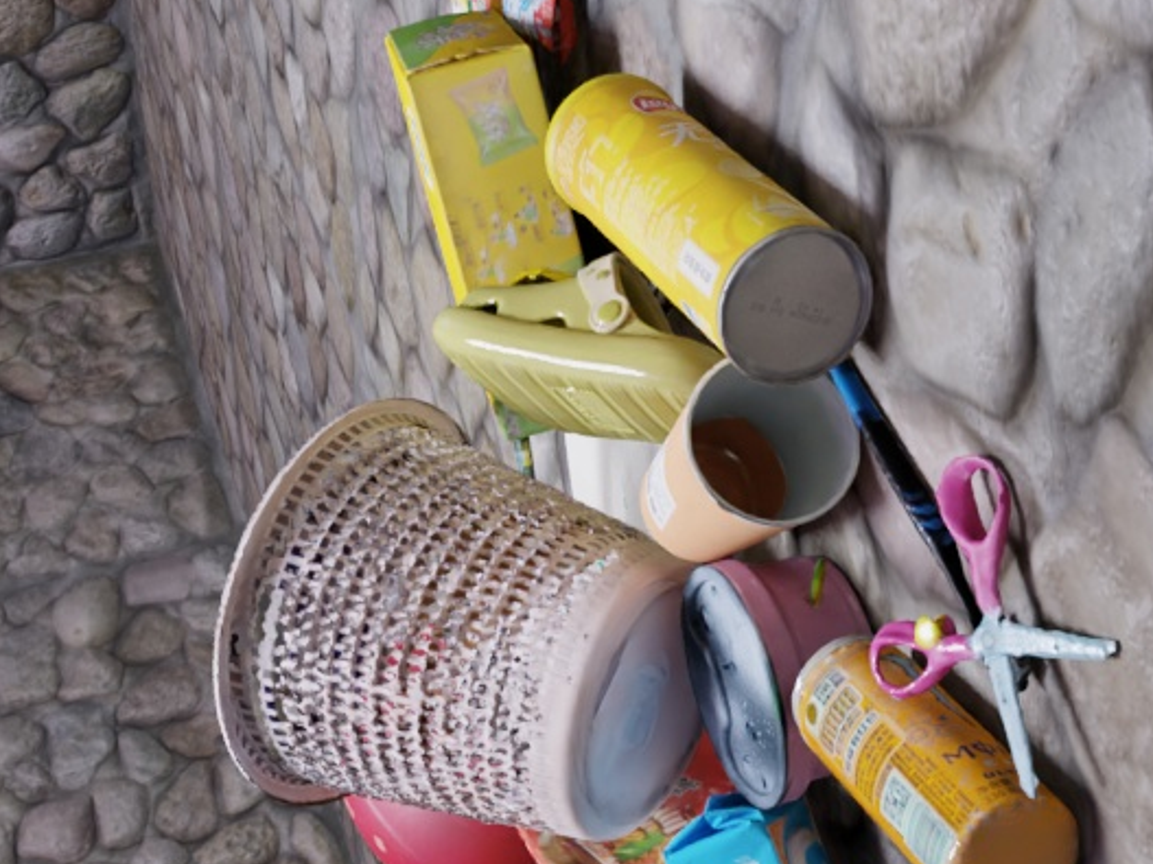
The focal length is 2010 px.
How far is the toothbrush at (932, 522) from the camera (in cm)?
80.6
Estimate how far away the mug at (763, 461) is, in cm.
90.6
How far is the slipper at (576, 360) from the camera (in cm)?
100.9
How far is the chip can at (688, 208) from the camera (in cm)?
88.6
